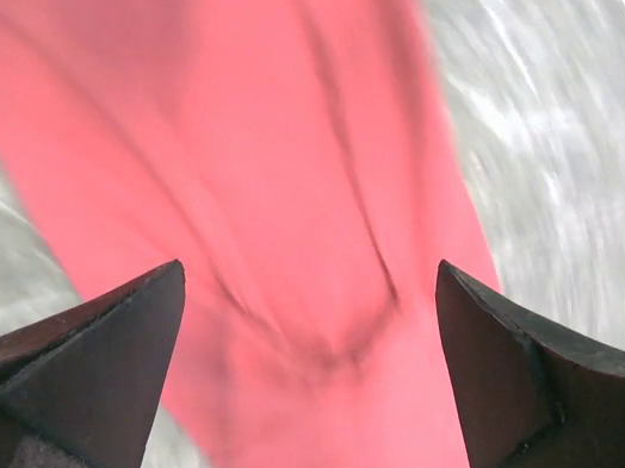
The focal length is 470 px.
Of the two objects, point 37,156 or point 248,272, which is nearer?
point 37,156

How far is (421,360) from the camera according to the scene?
1.284 feet

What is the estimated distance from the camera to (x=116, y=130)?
0.287m

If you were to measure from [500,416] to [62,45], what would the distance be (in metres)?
0.294

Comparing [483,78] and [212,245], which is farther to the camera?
[483,78]

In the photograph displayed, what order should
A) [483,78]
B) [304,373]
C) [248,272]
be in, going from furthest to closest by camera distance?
[483,78]
[304,373]
[248,272]

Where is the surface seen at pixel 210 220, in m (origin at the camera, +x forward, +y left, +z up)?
(0.316, 0.068, 0.009)

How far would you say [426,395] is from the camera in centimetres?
40.1

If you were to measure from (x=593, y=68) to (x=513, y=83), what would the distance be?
10.1 centimetres

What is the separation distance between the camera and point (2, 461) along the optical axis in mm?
71

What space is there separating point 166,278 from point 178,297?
0.046 ft

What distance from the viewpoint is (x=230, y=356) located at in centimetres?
33.4

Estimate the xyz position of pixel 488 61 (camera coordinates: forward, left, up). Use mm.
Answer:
(381, -147, 144)

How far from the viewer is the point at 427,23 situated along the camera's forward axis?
0.355m

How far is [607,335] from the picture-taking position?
483mm

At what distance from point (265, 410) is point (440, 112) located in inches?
10.42

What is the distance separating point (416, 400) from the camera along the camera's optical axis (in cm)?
39.8

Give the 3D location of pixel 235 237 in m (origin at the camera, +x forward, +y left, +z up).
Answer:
(0.324, 0.052, -0.002)

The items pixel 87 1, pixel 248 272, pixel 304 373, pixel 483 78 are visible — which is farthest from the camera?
pixel 483 78

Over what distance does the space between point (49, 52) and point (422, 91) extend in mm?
255

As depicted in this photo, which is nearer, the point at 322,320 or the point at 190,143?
the point at 190,143

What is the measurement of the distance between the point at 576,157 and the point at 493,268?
0.139 m

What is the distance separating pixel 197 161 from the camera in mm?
308
